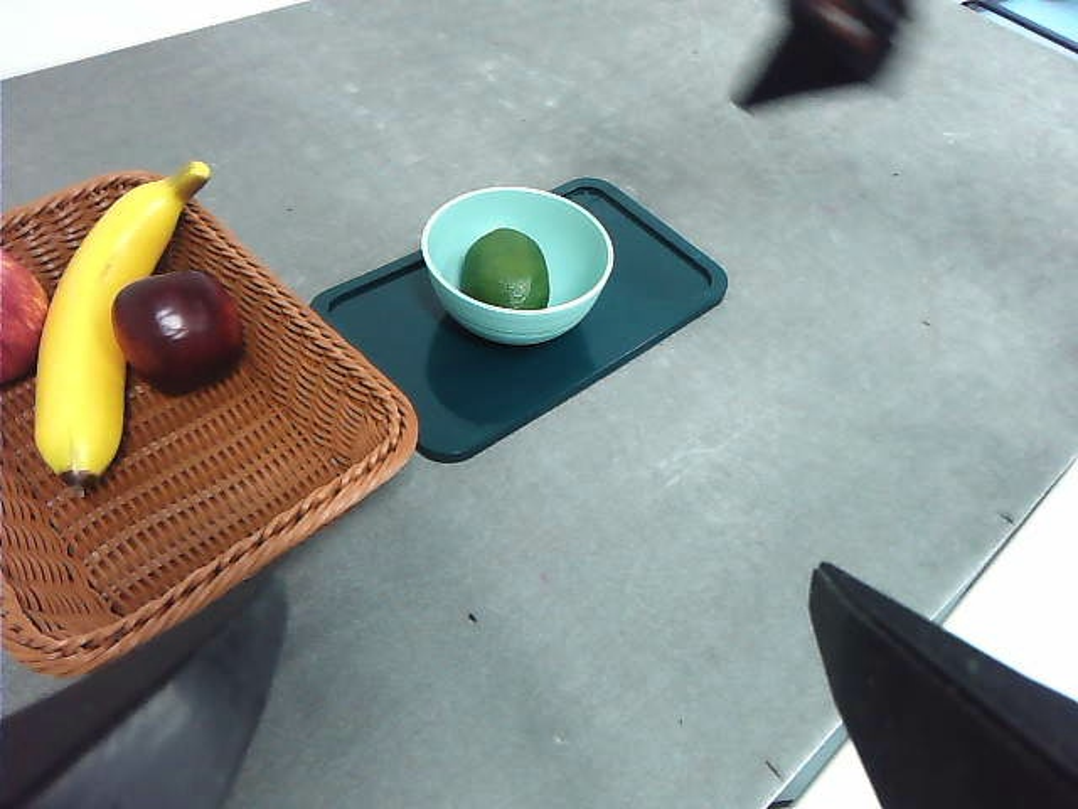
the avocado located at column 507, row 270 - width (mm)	55
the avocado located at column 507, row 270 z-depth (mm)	483
